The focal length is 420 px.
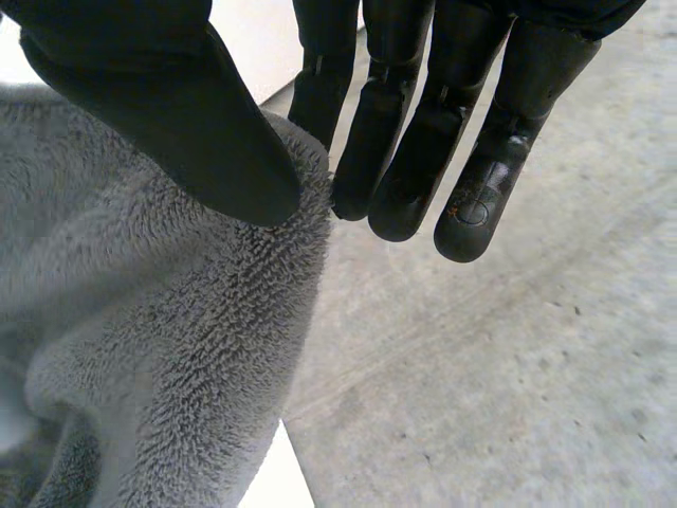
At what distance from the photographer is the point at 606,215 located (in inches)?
21.28

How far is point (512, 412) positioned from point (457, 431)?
0.072 metres

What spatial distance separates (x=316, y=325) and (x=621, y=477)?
41.5cm

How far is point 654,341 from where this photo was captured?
475mm

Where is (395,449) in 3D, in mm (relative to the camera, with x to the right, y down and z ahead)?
(79, 261, 545)

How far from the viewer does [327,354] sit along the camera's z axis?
62.8cm

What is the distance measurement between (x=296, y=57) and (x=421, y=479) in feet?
2.445

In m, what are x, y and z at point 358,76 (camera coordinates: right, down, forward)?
(0.045, -0.335, 0.800)

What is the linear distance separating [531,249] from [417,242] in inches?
6.23

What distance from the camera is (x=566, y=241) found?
21.66 inches

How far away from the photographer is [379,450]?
0.553 meters

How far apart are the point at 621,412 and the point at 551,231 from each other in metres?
0.232

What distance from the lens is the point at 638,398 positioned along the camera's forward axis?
463 mm

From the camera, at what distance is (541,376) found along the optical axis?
50.8cm

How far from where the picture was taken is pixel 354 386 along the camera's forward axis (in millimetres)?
594

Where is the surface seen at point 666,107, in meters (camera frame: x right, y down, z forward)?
(0.448, -0.193, 0.557)

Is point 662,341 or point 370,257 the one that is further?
point 370,257

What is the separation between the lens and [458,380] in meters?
0.544

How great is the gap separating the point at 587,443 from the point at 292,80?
2.539 feet
